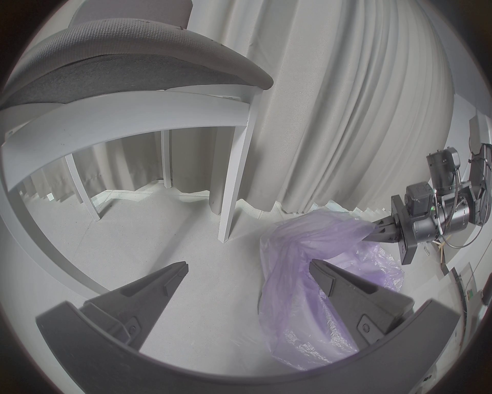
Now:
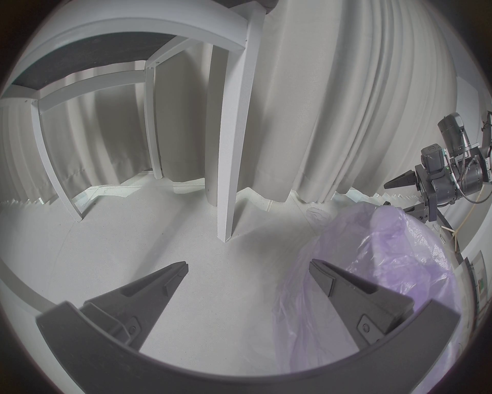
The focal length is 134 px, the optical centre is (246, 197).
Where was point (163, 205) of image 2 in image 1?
[173, 211]
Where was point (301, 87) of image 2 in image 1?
[286, 127]
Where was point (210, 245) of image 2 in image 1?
[213, 243]
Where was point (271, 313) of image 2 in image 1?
[256, 292]
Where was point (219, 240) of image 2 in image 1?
[219, 242]
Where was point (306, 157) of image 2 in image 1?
[290, 178]
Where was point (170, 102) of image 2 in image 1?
[184, 130]
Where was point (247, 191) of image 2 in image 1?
[241, 202]
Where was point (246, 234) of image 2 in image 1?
[239, 236]
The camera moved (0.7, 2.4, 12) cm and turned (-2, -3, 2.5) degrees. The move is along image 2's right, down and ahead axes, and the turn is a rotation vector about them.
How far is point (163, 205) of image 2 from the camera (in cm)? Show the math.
Match in image 1: (173, 211)
Lens distortion: too large to triangulate
Estimated depth ~ 38.1 cm
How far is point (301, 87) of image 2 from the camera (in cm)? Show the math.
Match in image 1: (286, 127)
Lens distortion: too large to triangulate
Estimated depth ~ 24.6 cm
